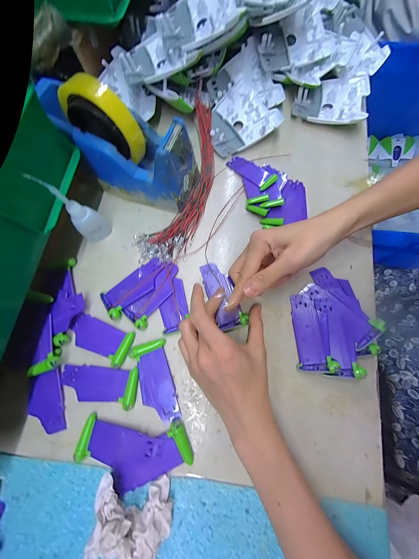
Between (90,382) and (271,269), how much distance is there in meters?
0.245

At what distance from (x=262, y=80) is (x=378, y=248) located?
359 mm

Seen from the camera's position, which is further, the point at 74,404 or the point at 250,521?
the point at 74,404

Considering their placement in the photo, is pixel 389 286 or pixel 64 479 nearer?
pixel 64 479

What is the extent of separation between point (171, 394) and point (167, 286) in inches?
5.03

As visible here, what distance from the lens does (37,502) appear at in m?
0.217

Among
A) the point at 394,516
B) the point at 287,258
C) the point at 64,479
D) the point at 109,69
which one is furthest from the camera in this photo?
the point at 394,516

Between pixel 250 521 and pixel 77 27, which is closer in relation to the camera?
pixel 250 521

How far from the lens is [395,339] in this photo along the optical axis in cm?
32.7

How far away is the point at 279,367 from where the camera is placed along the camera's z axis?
25.0 cm

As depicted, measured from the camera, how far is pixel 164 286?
0.893 feet

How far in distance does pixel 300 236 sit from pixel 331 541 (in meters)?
0.256

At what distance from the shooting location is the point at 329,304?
254mm

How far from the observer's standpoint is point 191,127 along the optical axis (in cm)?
34.9

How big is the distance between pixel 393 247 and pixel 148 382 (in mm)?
468

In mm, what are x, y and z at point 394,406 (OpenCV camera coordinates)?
(252, 173, 285)

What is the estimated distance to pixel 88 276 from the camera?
0.933 ft

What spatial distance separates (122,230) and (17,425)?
26.6 centimetres

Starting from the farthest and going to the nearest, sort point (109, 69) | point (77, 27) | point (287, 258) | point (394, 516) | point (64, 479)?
point (394, 516)
point (109, 69)
point (77, 27)
point (64, 479)
point (287, 258)

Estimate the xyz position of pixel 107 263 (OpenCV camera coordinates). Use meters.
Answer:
(-0.141, -0.022, 0.291)

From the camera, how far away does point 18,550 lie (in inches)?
8.17

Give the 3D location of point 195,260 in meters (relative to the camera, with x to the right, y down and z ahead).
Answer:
(-0.019, -0.026, 0.290)

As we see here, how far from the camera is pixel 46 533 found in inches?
8.34
